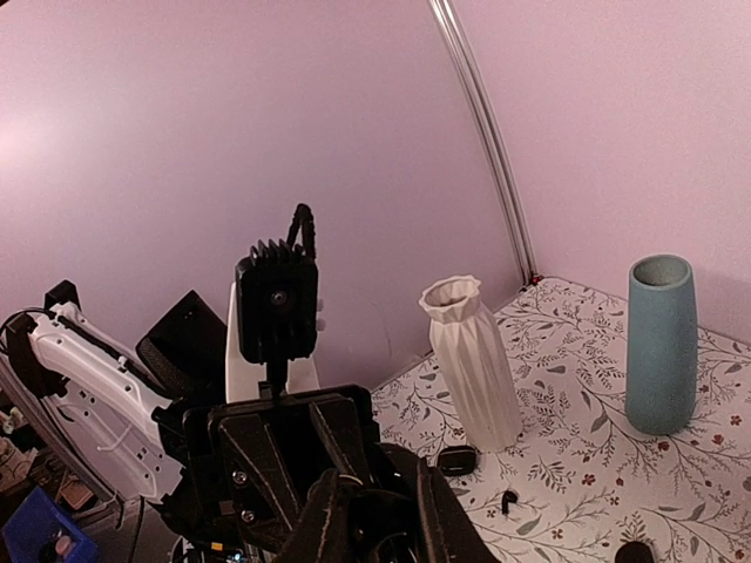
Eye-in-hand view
In top-left-origin pixel coordinates, is the y of the loose black earbud at (507, 501) minus the y of the white vase positive or negative? positive
Suppose a robot drags the loose black earbud at (507, 501) a little to the right. Relative to the image, is that away from the centre or toward the centre? away from the centre
